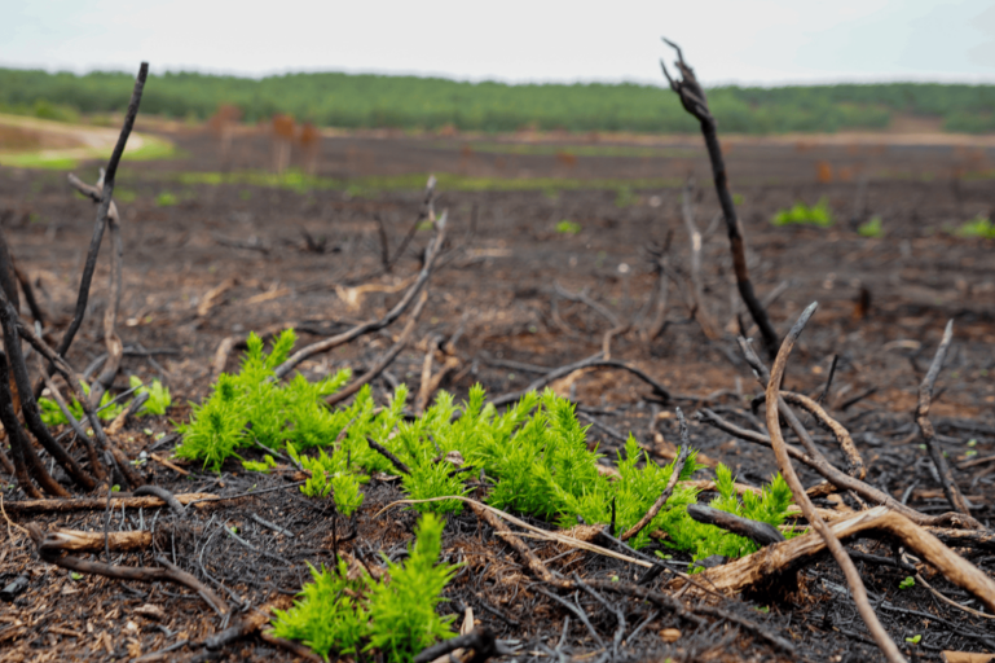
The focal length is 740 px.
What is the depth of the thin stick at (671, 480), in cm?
202.1
